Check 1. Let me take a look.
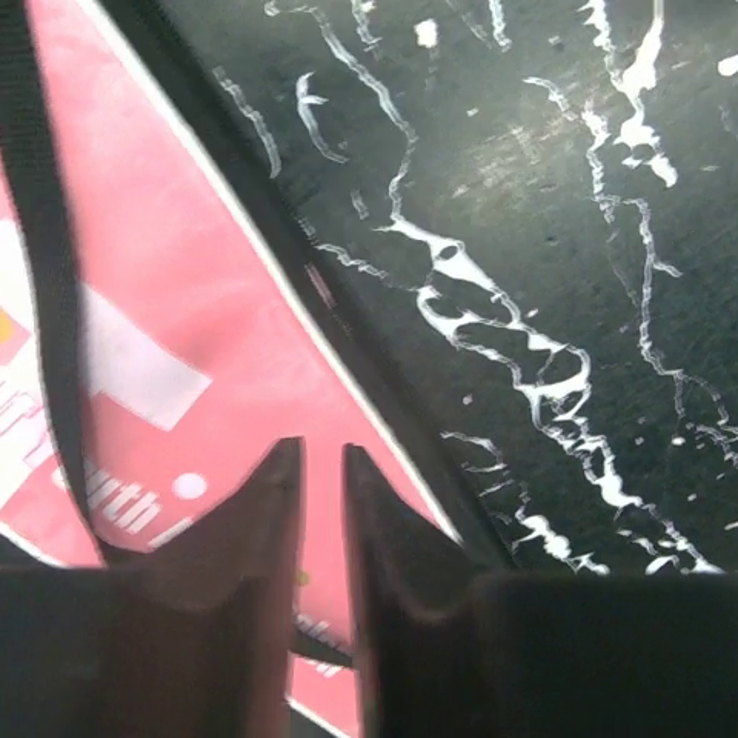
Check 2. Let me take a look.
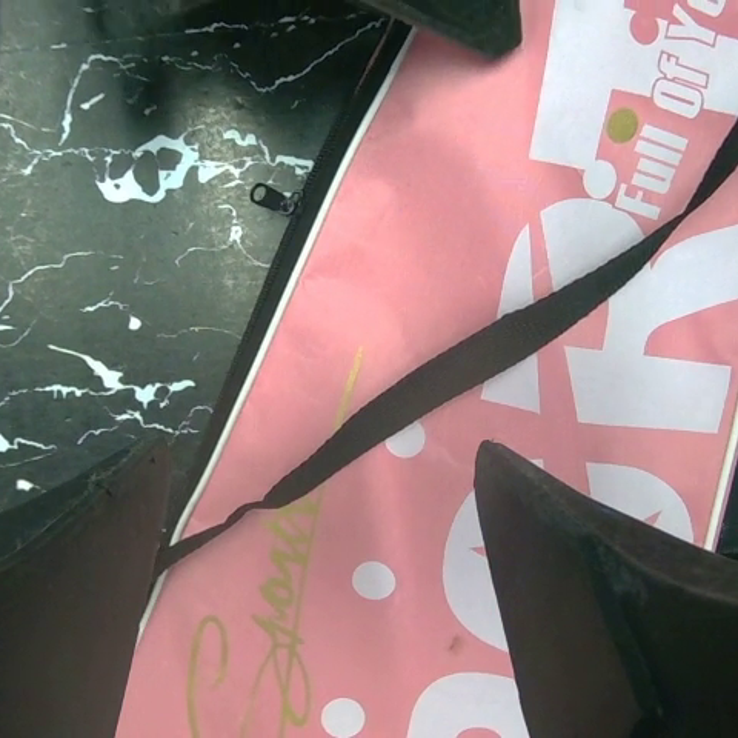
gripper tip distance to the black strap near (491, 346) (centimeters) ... 11
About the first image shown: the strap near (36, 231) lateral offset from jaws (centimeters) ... left 9
